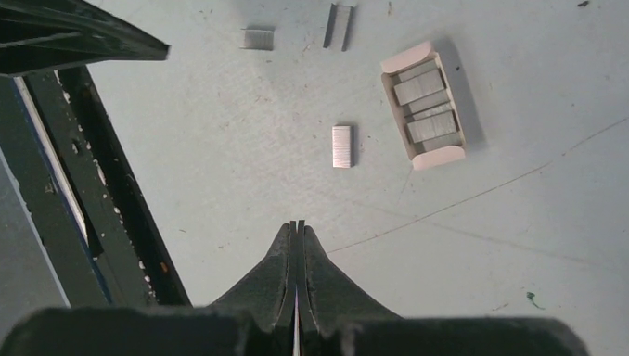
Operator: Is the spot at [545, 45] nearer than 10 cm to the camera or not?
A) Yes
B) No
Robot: B)
